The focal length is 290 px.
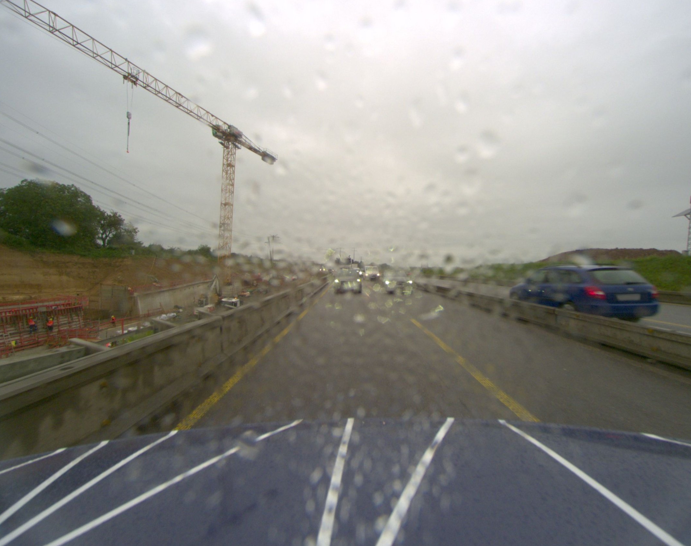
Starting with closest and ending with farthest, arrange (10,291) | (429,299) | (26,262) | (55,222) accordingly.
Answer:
1. (429,299)
2. (10,291)
3. (26,262)
4. (55,222)

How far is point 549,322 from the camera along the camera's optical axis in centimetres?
696

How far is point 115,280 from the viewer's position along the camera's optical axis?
5222 centimetres

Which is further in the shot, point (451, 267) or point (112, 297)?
point (451, 267)

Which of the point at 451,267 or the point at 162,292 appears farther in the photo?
the point at 451,267

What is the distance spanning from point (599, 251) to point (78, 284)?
84.3m

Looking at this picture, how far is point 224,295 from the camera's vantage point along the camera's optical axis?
4844 centimetres

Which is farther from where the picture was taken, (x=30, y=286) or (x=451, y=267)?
(x=451, y=267)

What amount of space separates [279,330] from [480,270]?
139 ft

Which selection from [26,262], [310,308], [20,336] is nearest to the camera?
[310,308]

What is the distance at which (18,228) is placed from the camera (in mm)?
65073

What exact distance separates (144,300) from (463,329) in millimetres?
56489

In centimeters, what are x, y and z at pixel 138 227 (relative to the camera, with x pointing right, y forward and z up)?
(-5454, 7893, 1198)

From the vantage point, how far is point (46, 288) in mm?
51186

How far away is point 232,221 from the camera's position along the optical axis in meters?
57.6

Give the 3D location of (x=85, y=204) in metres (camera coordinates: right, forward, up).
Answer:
(-53.82, 62.31, 14.34)

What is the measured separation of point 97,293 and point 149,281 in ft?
27.0

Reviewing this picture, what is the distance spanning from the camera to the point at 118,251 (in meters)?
63.2

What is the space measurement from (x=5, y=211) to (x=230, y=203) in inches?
2085

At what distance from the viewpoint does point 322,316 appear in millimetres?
10305

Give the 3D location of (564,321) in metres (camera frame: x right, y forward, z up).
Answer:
(4.80, 6.35, -1.07)

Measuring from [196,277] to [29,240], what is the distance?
28397 millimetres

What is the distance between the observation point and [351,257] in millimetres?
47817
